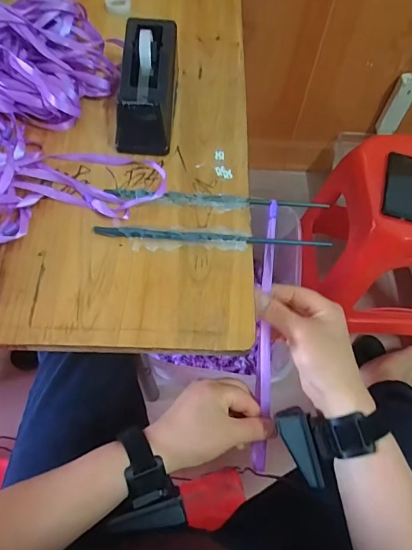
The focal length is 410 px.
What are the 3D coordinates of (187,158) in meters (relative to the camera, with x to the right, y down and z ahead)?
(-0.021, -0.132, 0.459)

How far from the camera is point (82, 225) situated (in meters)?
0.41

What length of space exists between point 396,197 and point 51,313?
2.097 ft

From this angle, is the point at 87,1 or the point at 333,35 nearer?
the point at 87,1

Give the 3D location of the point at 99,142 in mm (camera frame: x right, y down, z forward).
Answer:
(-122, -153, 467)

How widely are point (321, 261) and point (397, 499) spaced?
0.64 metres

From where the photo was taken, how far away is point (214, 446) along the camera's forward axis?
38.4 centimetres

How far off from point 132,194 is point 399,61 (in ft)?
3.20

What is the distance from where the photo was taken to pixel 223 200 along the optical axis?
0.43 meters

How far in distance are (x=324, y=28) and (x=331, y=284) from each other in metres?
0.61

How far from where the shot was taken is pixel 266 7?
90.0cm

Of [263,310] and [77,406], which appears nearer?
[263,310]

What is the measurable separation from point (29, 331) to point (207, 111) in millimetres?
325

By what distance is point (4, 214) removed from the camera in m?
0.40

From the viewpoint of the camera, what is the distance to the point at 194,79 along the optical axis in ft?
1.72

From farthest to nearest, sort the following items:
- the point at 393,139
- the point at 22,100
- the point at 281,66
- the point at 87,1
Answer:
the point at 281,66
the point at 393,139
the point at 87,1
the point at 22,100

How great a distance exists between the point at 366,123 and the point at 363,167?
48.3cm

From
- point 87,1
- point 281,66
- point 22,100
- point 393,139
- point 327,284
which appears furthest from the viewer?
point 281,66

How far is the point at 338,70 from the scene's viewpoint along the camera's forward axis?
106.9 cm

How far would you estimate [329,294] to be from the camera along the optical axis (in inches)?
36.13

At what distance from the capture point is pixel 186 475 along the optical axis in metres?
0.94

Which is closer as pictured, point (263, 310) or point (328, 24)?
point (263, 310)

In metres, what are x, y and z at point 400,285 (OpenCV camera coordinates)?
(0.580, 0.031, 1.213)
